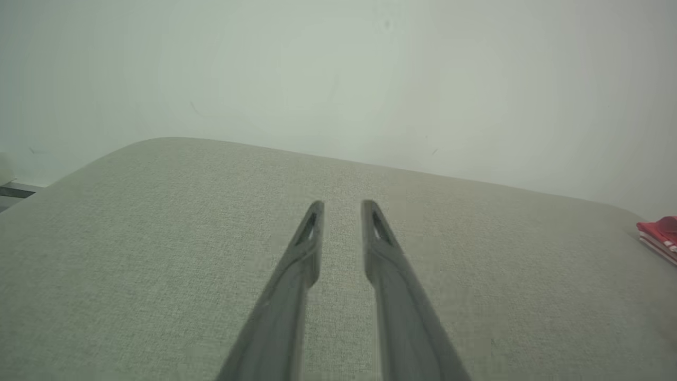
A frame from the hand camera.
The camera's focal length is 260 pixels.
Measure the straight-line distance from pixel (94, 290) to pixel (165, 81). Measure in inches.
~20.8 in
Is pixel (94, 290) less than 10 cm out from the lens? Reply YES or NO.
NO
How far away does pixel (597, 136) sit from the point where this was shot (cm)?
~59.4 cm
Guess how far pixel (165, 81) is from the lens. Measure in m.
~0.544 m
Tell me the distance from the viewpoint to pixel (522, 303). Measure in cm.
~23.0 cm
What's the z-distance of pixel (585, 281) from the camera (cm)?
~26.5 cm
